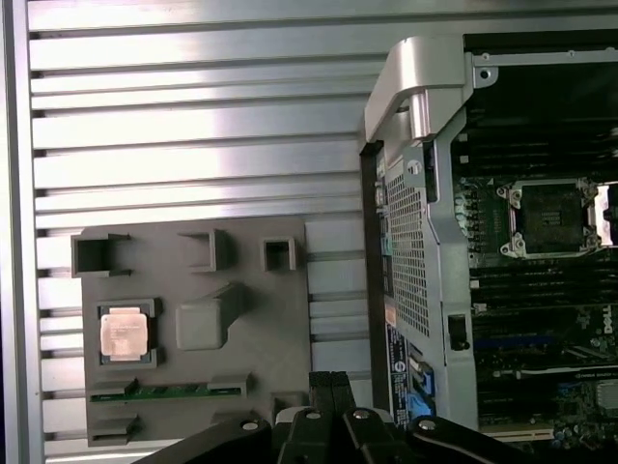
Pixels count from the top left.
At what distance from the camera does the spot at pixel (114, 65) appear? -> approximately 15.1 inches
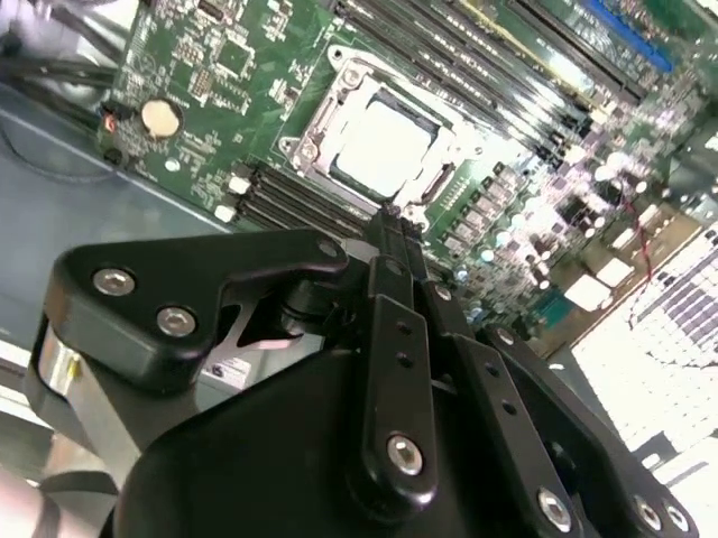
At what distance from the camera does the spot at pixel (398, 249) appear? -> approximately 5.5 inches
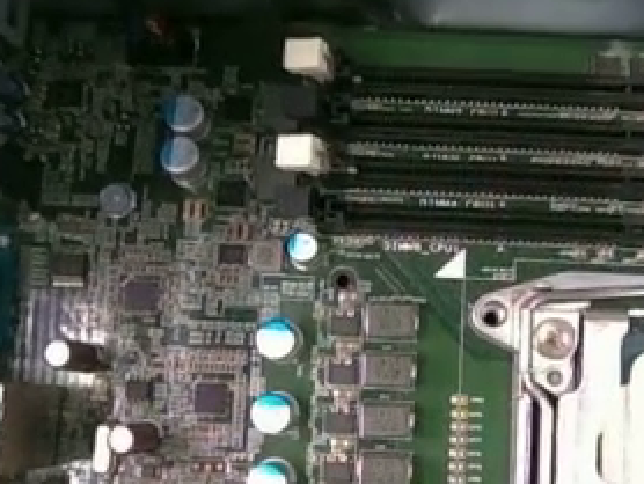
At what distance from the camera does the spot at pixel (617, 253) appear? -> approximately 7.5 inches
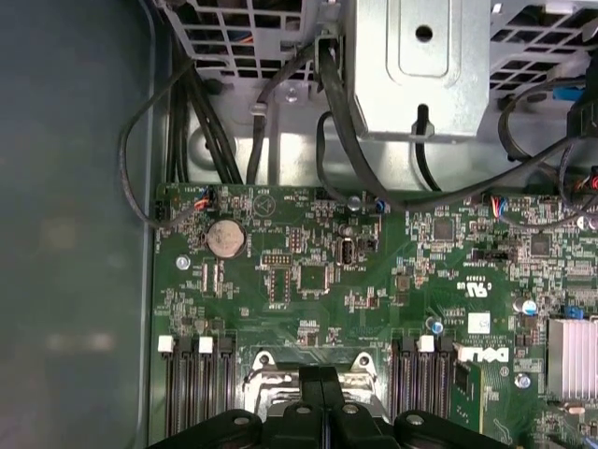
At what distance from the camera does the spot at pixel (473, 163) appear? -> approximately 8.9 inches
